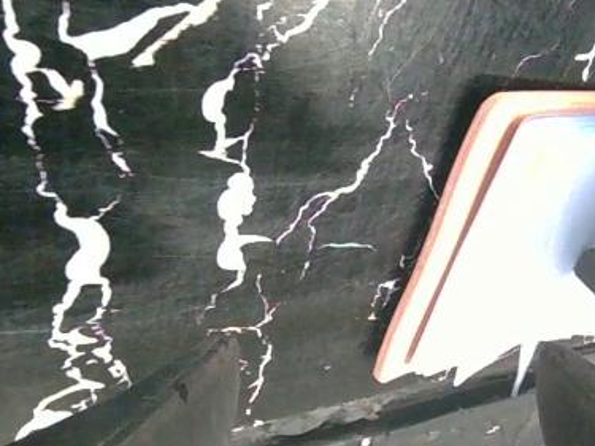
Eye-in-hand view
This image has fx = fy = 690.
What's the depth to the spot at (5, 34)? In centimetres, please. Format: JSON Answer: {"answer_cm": 12}
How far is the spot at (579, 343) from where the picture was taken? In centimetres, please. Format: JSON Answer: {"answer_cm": 29}
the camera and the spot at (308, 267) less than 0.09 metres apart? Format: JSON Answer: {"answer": false}
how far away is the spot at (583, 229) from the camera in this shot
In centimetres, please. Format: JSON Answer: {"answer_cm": 22}
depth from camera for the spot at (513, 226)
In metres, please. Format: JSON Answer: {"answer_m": 0.20}
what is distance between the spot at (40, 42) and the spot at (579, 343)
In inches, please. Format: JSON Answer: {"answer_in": 10}
